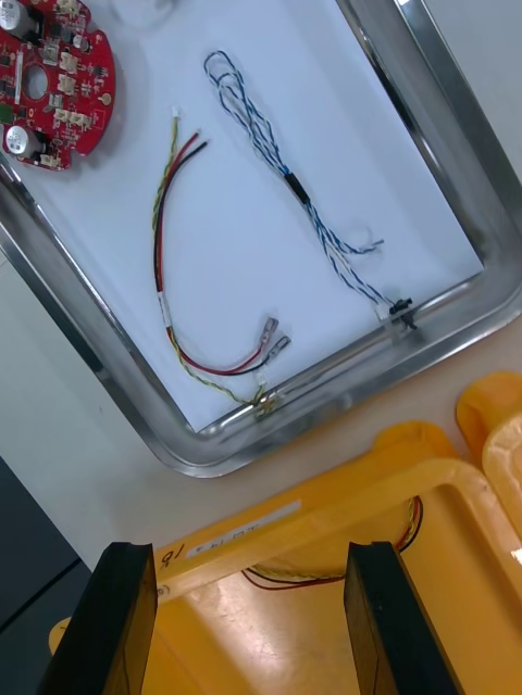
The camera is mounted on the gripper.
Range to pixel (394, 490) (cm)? 22.5 cm from the camera.
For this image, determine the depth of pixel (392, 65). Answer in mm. I'd say 228 mm.
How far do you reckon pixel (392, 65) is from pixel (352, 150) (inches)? roughly 1.8 in
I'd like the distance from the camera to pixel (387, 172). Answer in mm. 244 mm from the camera.
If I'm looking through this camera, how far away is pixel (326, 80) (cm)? Depth: 23.6 cm.
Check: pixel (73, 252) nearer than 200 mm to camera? No
